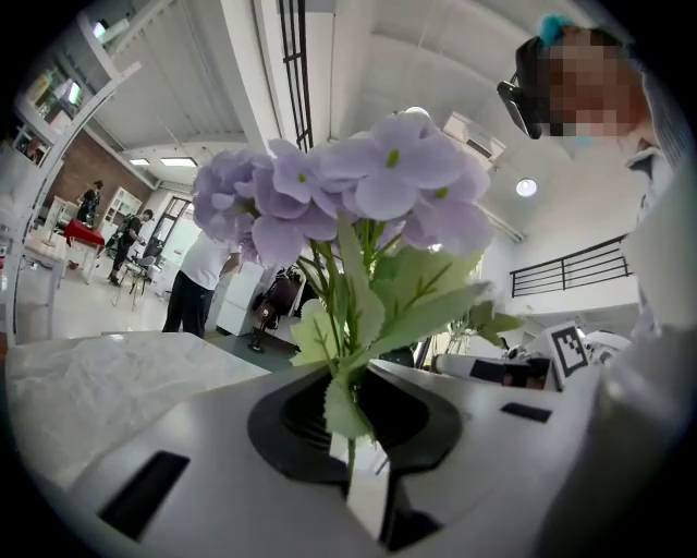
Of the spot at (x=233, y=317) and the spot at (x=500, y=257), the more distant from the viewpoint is the spot at (x=500, y=257).
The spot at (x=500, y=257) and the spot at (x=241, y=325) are 7.0 m apart.
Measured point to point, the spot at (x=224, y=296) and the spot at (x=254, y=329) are 0.9 m apart.
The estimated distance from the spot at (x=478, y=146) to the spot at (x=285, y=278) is 4.6 m.
